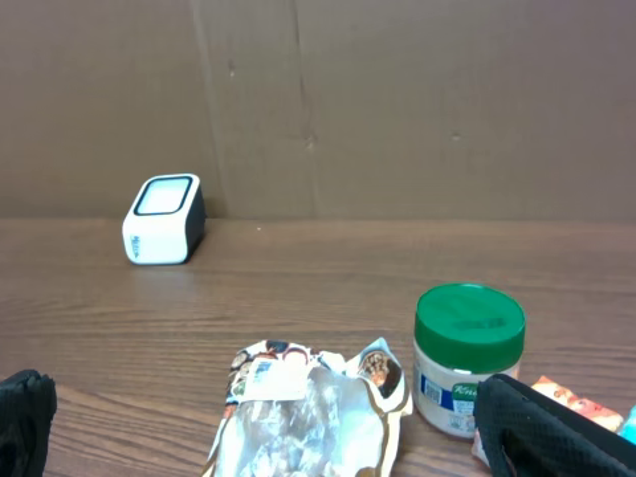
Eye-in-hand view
<question>Going 8 cm along the direction the fingers point: short of the white barcode label @ <276, 379> still?</question>
<answer>Yes</answer>
<question>How big is the sideways gap from the hand to the green lid, and which way in centimeters? Count right as positive.</question>
<answer>12.2</answer>
<question>Find the distance between the green lid and the camera. Report lengths in centimeters.</question>
<answer>26.9</answer>
